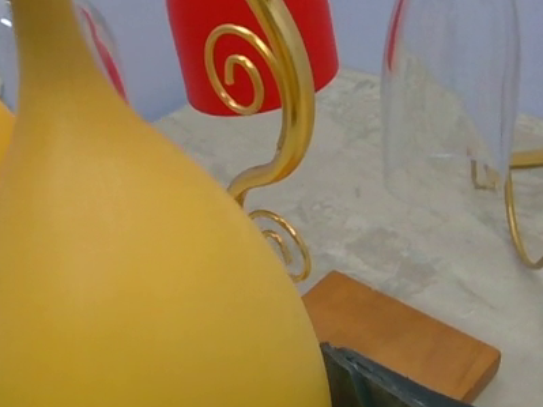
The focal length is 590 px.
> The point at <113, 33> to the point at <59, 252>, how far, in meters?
0.627 m
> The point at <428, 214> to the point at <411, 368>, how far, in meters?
0.174 m
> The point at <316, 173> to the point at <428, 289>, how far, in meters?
0.175 m
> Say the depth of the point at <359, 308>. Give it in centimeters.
40.0 cm
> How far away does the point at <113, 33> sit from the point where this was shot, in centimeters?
65.5 cm
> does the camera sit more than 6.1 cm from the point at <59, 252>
yes
